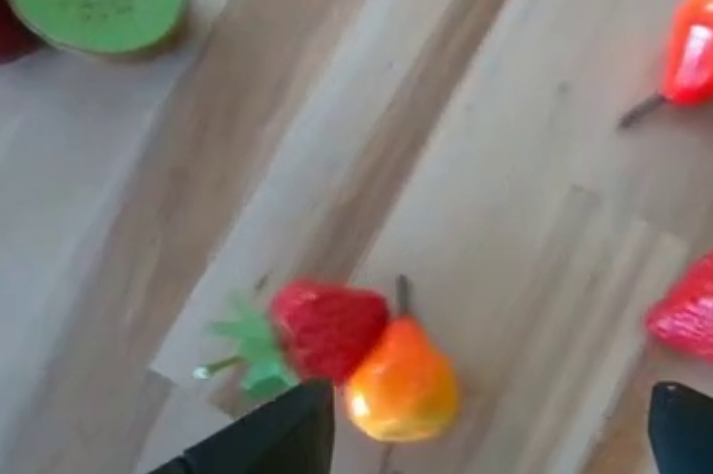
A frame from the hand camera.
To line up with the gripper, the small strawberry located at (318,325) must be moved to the right in this image.
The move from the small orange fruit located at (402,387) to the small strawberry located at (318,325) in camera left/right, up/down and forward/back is 2.3 centimetres left, 1.6 centimetres up and 0.5 centimetres forward.
